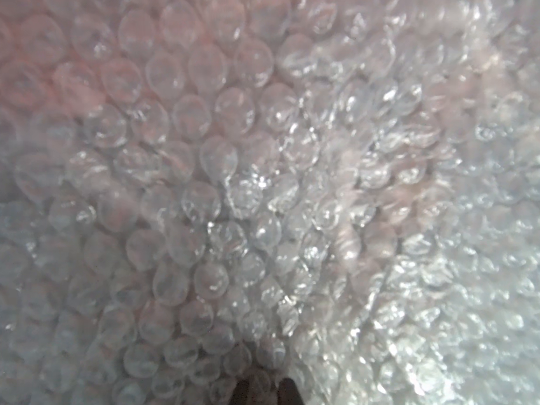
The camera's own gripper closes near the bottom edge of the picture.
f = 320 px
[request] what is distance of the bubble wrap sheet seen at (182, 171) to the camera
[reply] ~3.4 in
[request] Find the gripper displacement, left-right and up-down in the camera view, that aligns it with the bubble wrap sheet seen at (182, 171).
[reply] left by 0.9 in, up by 2.3 in
